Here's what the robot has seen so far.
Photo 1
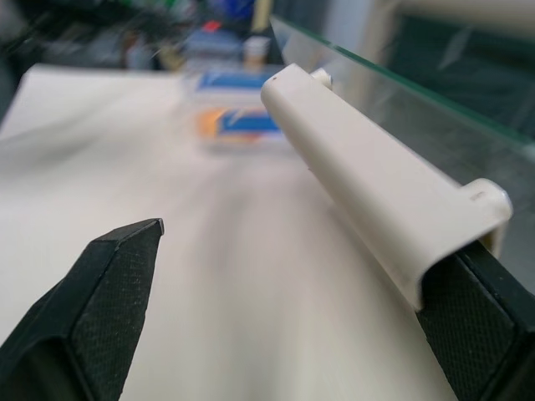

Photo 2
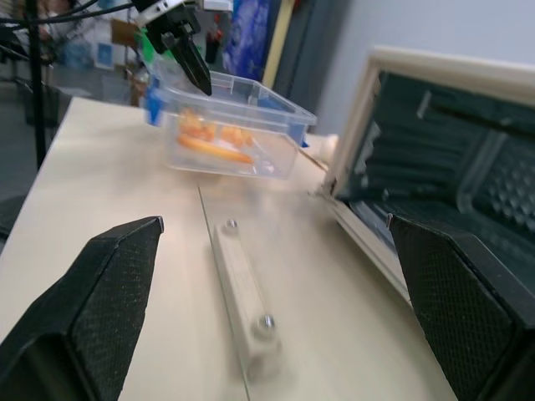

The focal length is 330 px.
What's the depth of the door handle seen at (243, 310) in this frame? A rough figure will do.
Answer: 21 centimeters.
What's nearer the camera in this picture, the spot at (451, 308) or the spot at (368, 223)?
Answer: The spot at (451, 308).
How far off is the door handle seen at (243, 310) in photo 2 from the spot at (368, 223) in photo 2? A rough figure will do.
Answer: 18 centimeters.
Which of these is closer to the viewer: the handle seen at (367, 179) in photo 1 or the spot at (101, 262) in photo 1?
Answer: The spot at (101, 262) in photo 1.
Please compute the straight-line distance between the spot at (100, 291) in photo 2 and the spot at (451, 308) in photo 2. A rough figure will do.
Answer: 7 centimeters.
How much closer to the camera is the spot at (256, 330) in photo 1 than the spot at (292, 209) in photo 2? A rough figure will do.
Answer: 20 centimeters.
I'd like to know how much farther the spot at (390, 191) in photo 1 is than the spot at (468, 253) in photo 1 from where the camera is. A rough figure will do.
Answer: 2 centimeters.
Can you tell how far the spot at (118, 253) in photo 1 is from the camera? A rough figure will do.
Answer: 7 centimeters.
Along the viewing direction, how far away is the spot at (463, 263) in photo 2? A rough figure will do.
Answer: 7 centimeters.
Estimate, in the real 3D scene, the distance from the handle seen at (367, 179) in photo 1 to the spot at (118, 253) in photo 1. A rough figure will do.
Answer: 7 centimeters.
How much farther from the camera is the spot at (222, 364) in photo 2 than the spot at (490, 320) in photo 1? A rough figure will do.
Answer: 14 centimeters.
